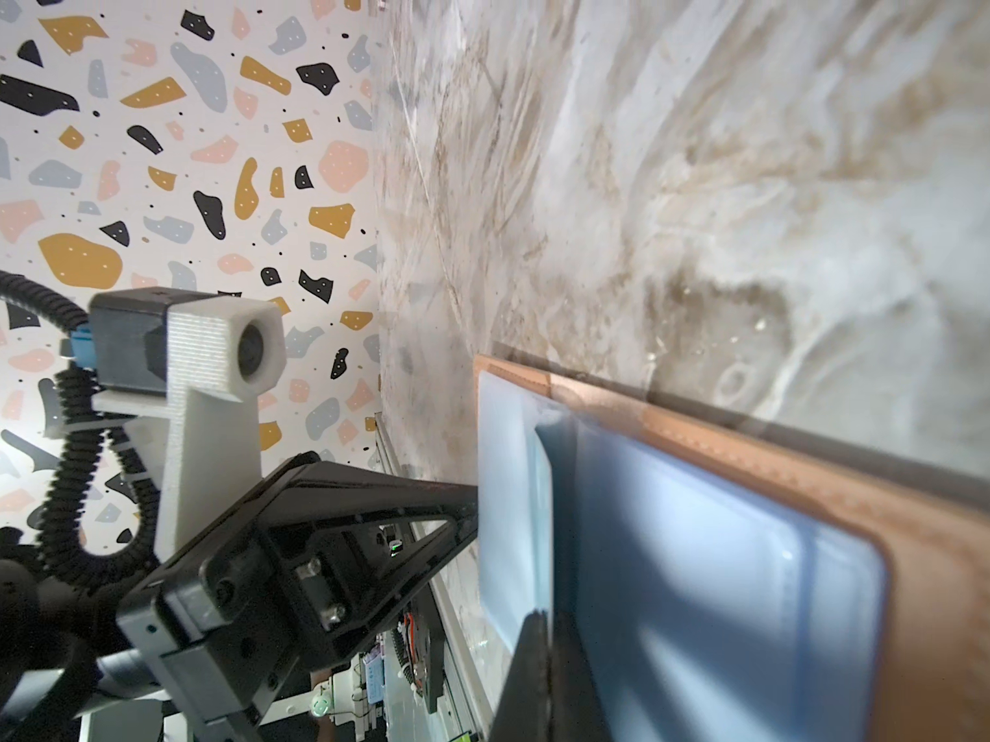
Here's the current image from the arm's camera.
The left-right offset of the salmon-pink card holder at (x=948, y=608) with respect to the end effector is 4.4 centimeters to the right.
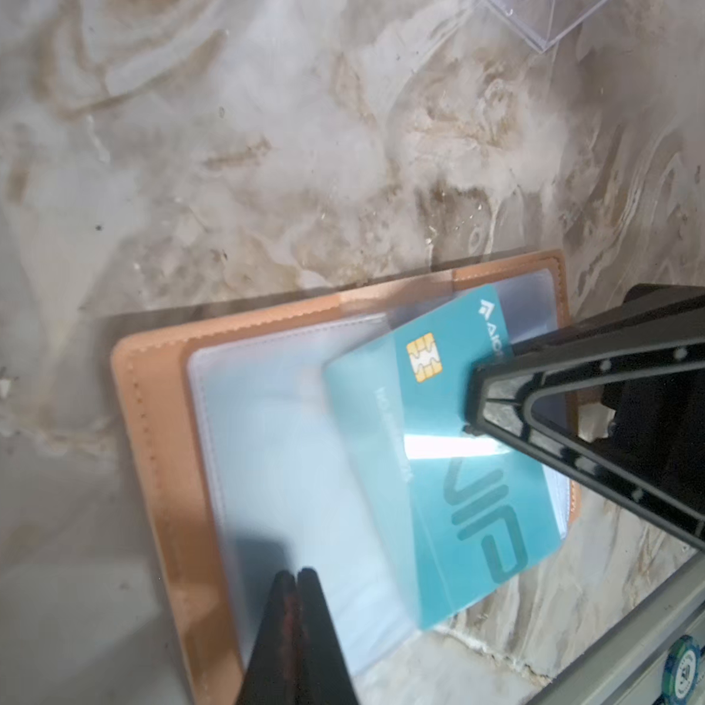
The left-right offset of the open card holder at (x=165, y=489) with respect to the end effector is 2.8 centimeters to the left.
